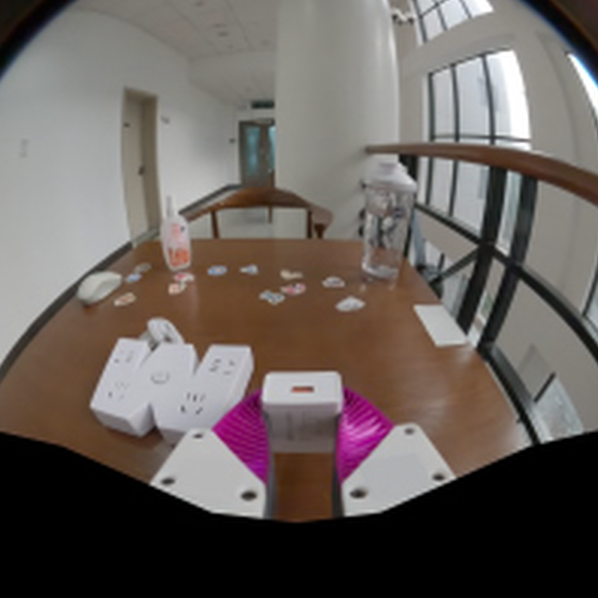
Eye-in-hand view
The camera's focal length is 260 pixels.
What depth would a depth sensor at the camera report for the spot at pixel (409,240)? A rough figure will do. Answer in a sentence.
The scene depth at the spot at pixel (409,240) is 86 cm.
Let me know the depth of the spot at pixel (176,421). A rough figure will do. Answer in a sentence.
The camera is separated from the spot at pixel (176,421) by 18 cm.
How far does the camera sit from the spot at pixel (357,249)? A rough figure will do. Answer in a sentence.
From the look of it, the spot at pixel (357,249) is 60 cm from the camera.
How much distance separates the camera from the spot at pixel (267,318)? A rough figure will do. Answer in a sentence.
The image puts the spot at pixel (267,318) at a depth of 36 cm.
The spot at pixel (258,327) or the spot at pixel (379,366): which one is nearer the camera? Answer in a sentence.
The nearer to the camera, of the spot at pixel (258,327) and the spot at pixel (379,366), is the spot at pixel (379,366).
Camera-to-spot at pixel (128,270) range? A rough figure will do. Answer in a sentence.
Seen from the camera, the spot at pixel (128,270) lies at a depth of 50 cm.
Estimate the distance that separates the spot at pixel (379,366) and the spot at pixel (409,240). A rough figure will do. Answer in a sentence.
The distance separating the spot at pixel (379,366) and the spot at pixel (409,240) is roughly 71 cm.
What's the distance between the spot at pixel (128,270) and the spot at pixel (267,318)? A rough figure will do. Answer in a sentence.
The estimated distance from the spot at pixel (267,318) to the spot at pixel (128,270) is 37 cm.
